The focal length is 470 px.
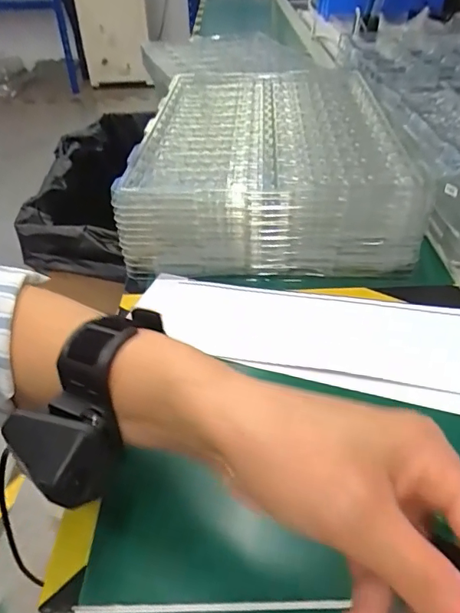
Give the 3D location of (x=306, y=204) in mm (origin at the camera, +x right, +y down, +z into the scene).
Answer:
(62, -83, 381)

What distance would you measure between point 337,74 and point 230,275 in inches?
14.65

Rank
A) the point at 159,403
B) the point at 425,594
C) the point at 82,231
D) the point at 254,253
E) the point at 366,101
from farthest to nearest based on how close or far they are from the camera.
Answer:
the point at 82,231 > the point at 366,101 > the point at 254,253 > the point at 159,403 > the point at 425,594

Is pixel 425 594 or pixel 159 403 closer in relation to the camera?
pixel 425 594

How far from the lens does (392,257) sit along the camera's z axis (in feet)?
1.352

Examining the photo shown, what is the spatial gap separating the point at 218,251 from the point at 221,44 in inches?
37.21

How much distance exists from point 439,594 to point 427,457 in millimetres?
40

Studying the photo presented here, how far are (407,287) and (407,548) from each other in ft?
0.992

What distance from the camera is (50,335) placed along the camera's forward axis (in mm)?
250

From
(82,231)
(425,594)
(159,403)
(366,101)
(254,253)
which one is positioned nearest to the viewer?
(425,594)

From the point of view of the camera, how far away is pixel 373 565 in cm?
15.1

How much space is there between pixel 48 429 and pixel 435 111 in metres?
0.570

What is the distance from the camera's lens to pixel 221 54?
3.812 feet

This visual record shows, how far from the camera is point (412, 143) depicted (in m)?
0.496

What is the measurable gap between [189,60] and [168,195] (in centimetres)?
77.7

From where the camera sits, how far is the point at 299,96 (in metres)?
0.586

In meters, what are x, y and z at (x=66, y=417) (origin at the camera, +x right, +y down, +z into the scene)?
(-0.077, 0.052, 0.219)

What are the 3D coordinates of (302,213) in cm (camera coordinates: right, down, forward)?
(6.0, -7.7, 38.6)

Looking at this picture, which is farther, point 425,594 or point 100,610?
point 100,610

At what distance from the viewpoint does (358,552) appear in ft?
0.497

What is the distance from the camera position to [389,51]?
32.02 inches

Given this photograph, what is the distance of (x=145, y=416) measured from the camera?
8.36 inches

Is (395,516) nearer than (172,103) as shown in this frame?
Yes
